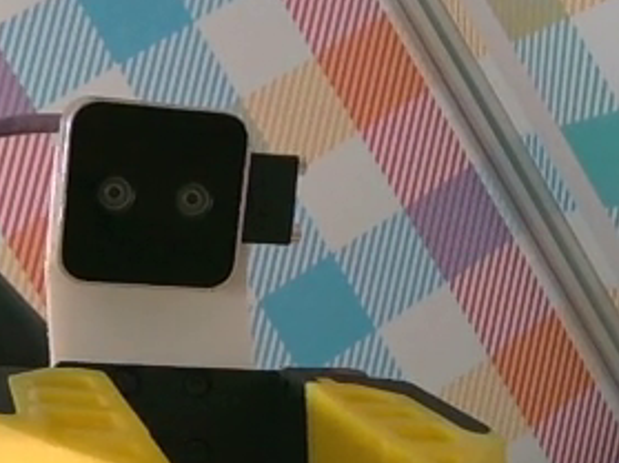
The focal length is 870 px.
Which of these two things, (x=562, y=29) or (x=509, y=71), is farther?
(x=509, y=71)

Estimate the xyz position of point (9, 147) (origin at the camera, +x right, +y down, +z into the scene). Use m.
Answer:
(-0.277, -0.079, 0.778)

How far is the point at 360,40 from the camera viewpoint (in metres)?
0.89

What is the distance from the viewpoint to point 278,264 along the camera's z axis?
0.85m

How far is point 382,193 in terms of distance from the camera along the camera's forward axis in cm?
88.9

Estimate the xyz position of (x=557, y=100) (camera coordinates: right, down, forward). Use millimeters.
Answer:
(218, -117, 825)

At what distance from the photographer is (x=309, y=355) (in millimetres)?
859

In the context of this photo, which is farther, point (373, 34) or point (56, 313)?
point (373, 34)

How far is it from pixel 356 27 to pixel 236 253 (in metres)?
0.71

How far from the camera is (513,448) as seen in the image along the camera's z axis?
3.030 feet

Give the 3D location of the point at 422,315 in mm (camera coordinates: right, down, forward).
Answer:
(110, 84, 898)

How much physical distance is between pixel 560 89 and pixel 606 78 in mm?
59

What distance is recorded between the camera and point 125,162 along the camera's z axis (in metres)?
0.20

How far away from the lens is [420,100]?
0.91 m

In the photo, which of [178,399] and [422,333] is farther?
[422,333]

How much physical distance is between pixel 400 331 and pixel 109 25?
412mm

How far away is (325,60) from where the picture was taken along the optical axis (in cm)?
87.7

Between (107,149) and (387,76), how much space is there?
2.382 ft

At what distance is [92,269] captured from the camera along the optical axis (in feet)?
0.65

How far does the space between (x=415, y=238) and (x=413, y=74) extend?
6.50 inches

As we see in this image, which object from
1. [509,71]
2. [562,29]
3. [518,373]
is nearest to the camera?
[562,29]

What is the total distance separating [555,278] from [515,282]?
0.131 ft

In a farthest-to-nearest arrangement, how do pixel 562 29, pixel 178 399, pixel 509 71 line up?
pixel 509 71
pixel 562 29
pixel 178 399
